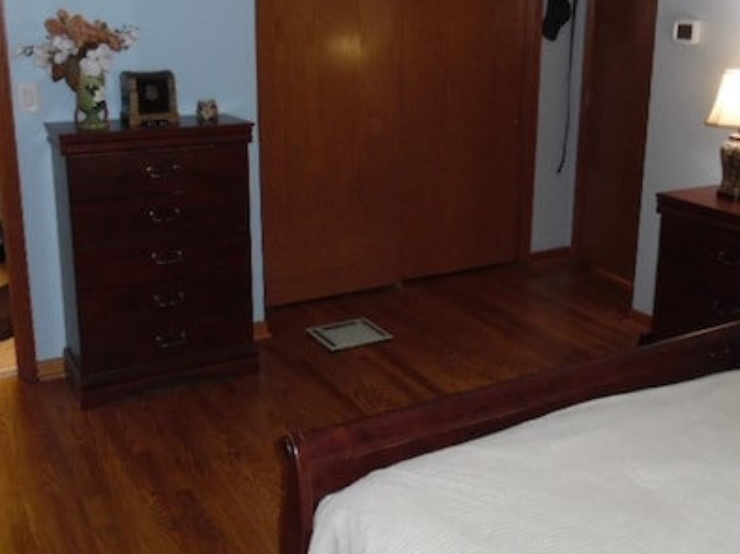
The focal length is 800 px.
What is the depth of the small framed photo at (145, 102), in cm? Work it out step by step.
Endpoints: (120, 98), (176, 98)
Actual size ≈ 22.7 cm
Size in pixels = 176 − 120 = 56 px
Depth = focal length × actual size ÷ size in pixels = 800 × 22.7 ÷ 56 = 324.3 cm
